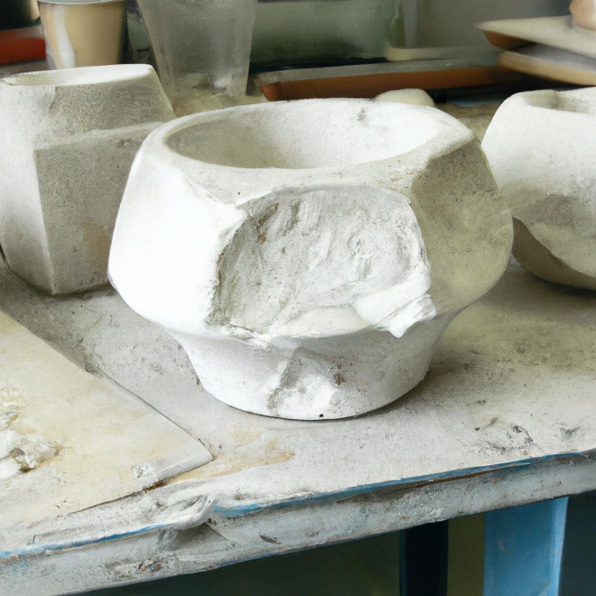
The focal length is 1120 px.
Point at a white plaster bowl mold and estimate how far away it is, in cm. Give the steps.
Position in the image: (308, 248)
Edge pixels: (109, 266), (511, 230)
Apparent size = sqrt((511 - 109)^2 + (266 - 230)^2) = 404 px
Actual size: about 22.0 cm
Depth = focal length * actual size / apparent size = 1120 * 22.0 / 404 = 61.0 cm
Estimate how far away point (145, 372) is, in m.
0.722
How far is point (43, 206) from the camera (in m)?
0.785
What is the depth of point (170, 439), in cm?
63.8
